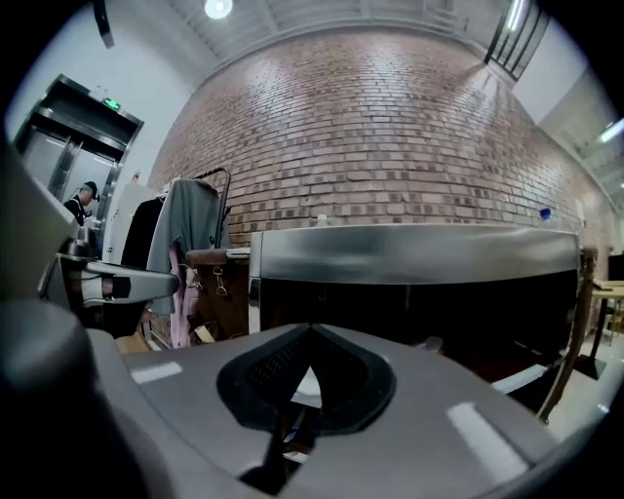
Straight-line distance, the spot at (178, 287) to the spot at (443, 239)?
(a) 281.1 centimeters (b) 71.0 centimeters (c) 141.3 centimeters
(b) 71.0 centimeters
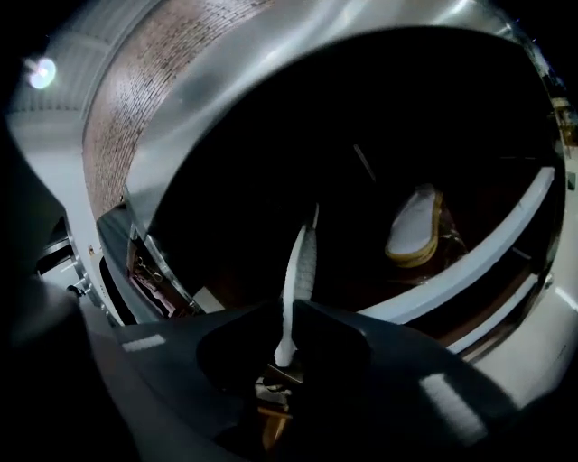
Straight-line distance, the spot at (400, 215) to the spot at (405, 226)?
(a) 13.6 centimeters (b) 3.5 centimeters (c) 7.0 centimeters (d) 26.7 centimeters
(b) 3.5 centimeters
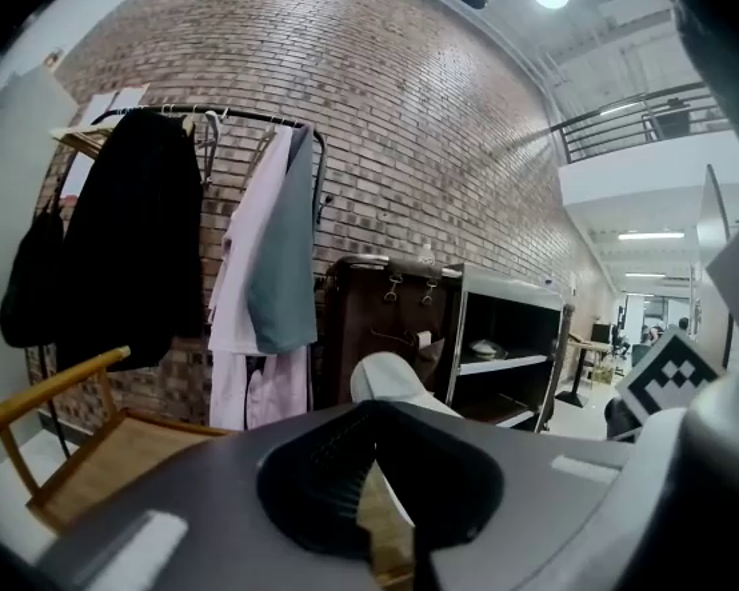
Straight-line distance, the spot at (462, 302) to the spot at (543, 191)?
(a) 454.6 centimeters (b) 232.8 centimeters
(b) 232.8 centimeters
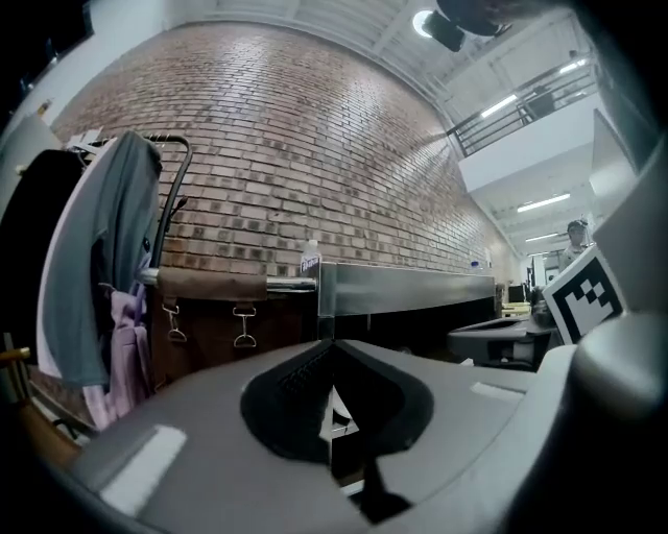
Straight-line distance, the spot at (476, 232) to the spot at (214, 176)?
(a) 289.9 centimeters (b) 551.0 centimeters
(a) 289.9 centimeters
